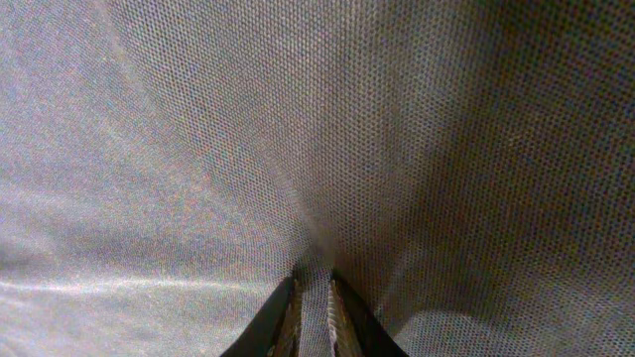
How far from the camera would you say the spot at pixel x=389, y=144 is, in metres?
0.072
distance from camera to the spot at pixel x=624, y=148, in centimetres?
5.7
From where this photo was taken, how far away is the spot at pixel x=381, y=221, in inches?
3.2
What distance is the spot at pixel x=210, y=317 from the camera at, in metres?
0.127
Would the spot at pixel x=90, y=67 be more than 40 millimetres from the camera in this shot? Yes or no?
yes
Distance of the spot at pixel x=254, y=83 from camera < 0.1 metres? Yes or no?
yes
